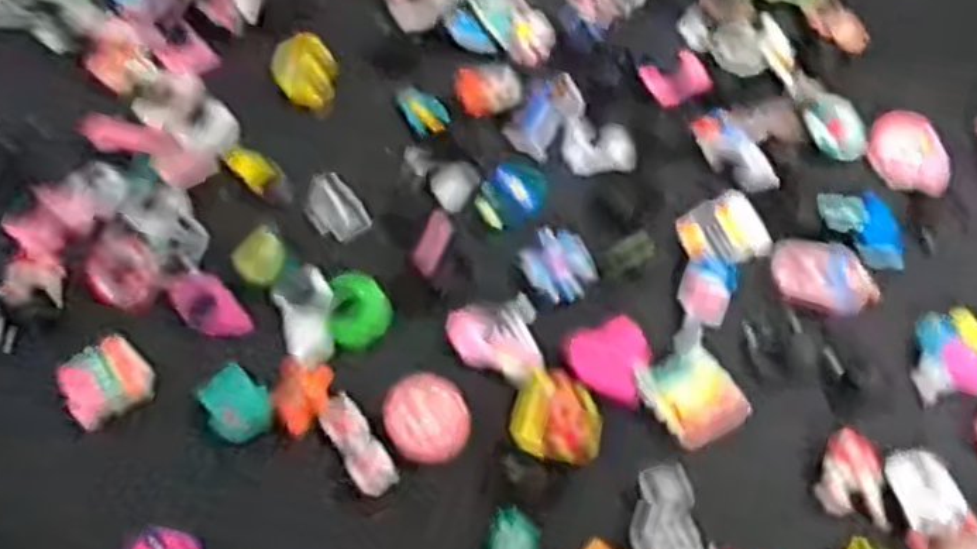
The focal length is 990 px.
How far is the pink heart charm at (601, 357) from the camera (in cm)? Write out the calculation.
Edges: (622, 315), (622, 407)
Physical size ≈ 3.2 cm
Size in the image = 407 - 315 = 92 px
Depth = focal length × physical size / size in the image = 990 × 3.2 / 92 = 34.4 cm
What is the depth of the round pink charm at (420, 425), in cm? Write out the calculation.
Edges: (426, 372), (426, 466)
Physical size ≈ 3.2 cm
Size in the image = 466 - 372 = 94 px
Depth = focal length × physical size / size in the image = 990 × 3.2 / 94 = 33.7 cm
